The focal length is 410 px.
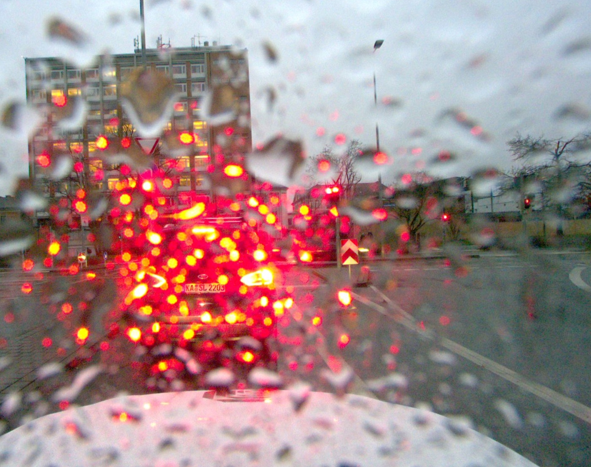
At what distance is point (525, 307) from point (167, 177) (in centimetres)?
972

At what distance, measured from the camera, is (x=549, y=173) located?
51.6 m

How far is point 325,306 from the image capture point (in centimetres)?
1276

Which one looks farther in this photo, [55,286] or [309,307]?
[55,286]

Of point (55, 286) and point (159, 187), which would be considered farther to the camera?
point (55, 286)

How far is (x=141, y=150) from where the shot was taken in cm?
1211

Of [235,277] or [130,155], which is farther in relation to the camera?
[130,155]

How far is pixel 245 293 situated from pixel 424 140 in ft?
30.4

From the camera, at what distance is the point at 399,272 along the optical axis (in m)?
12.6

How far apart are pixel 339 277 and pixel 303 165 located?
3.55m

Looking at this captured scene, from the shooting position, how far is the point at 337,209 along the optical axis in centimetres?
1289

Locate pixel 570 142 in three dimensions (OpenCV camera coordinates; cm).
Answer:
(2955, -990, 5062)

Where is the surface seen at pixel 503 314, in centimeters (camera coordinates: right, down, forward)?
(370, 146, 821)

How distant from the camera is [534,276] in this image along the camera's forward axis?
13525 mm

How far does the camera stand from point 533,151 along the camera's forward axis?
1994 inches

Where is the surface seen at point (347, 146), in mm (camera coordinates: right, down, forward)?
(1807, -3199, 15751)

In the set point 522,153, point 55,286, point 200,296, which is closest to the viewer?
point 200,296

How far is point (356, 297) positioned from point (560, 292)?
4.63 m

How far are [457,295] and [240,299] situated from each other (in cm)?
717

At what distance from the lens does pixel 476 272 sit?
15096 mm

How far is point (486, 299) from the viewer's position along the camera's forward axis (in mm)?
9890

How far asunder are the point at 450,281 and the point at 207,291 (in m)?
9.67

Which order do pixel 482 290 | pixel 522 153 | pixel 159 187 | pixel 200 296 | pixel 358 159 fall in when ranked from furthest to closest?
pixel 522 153 > pixel 358 159 > pixel 159 187 > pixel 482 290 > pixel 200 296
